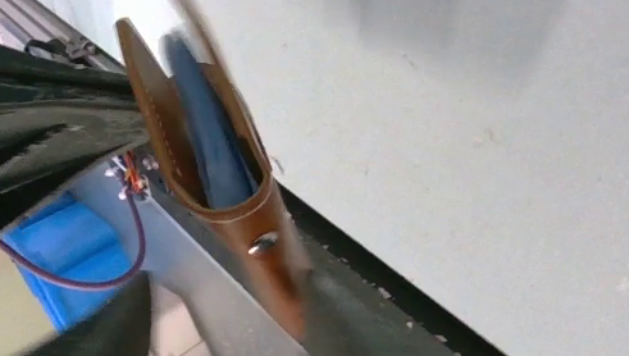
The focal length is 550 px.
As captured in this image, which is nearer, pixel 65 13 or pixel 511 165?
pixel 511 165

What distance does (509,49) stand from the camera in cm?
18.6

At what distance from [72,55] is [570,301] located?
42.9 centimetres

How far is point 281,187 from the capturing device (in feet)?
1.091

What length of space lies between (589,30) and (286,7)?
12.8 cm

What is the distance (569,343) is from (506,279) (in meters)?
0.032

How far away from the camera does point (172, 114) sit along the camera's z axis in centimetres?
14.2

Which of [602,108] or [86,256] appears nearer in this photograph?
[602,108]

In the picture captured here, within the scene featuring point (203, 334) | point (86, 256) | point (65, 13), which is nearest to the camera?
point (65, 13)

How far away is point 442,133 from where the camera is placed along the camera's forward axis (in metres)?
0.222

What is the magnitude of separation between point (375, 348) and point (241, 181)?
2.36 inches

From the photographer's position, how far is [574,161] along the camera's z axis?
18.8cm

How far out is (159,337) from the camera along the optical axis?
562 mm

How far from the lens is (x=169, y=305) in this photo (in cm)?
58.2

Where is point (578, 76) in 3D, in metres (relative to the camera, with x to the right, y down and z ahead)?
(0.075, -0.029, 0.175)

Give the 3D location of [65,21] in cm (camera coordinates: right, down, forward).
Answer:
(-22.2, -14.1, 47.3)

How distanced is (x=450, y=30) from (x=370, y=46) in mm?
38

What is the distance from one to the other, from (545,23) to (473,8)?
0.077 feet

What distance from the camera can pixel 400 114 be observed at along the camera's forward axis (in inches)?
9.19

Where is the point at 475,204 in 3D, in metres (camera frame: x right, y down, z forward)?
(0.061, 0.011, 0.226)

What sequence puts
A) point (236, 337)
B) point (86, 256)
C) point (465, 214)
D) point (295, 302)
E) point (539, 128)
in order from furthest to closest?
point (86, 256) → point (236, 337) → point (465, 214) → point (539, 128) → point (295, 302)

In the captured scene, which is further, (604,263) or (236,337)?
(236,337)

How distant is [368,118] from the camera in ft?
0.813
